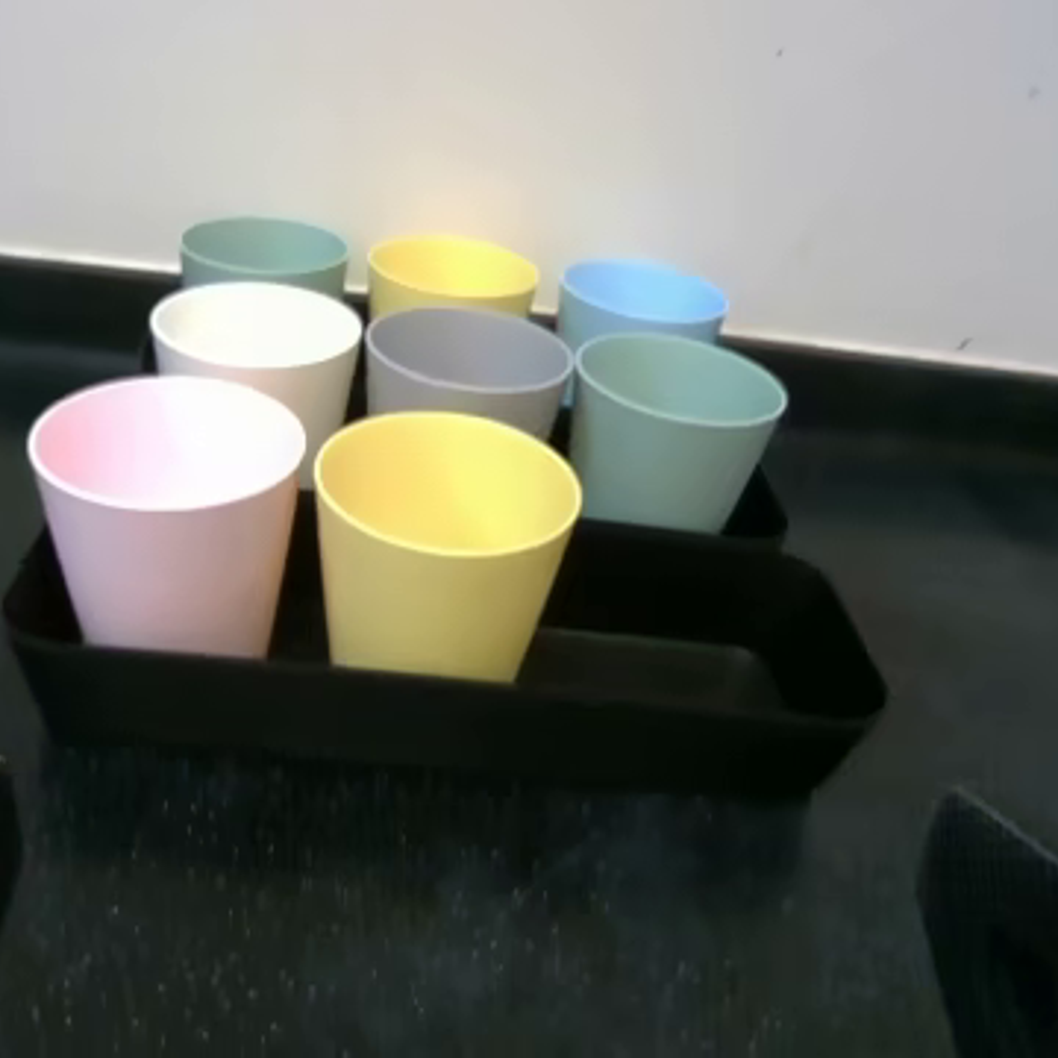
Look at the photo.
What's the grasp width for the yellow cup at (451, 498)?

It's about 68 millimeters across.

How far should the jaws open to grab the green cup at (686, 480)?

It measures about 69 millimeters.

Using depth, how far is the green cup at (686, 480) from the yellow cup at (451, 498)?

I get 92 millimeters.

